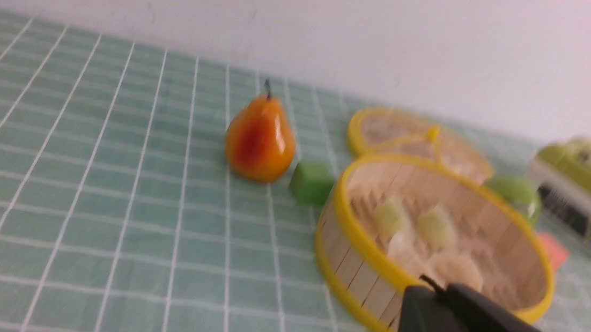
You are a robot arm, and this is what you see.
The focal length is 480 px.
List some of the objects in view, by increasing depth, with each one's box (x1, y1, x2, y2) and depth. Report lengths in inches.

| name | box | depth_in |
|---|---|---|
| beige round object | [387, 232, 431, 277] | 17.3 |
| beige round object | [429, 250, 484, 291] | 18.0 |
| pale green object | [373, 196, 412, 239] | 19.2 |
| pale green object | [416, 204, 457, 249] | 19.7 |
| orange pear | [225, 79, 296, 183] | 20.1 |
| green block | [289, 161, 336, 205] | 20.7 |
| green fruit | [484, 176, 542, 225] | 22.0 |
| pink block | [538, 232, 569, 271] | 22.5 |
| round yellow-rimmed basket | [348, 107, 493, 183] | 26.6 |

